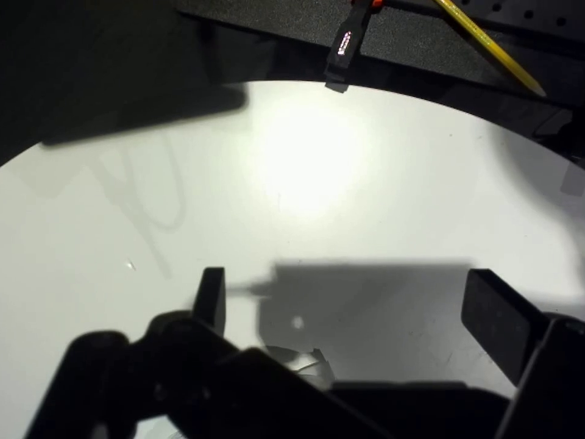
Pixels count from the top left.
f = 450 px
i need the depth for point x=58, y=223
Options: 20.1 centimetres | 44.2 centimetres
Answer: 44.2 centimetres
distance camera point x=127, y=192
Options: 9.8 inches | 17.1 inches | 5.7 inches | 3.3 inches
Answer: 17.1 inches
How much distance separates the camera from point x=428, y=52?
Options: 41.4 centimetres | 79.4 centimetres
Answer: 41.4 centimetres
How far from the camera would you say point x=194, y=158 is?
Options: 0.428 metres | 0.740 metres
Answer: 0.428 metres
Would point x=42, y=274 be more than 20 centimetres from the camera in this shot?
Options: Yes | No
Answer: Yes
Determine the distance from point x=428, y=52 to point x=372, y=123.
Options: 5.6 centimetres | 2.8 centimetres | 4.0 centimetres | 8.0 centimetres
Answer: 8.0 centimetres
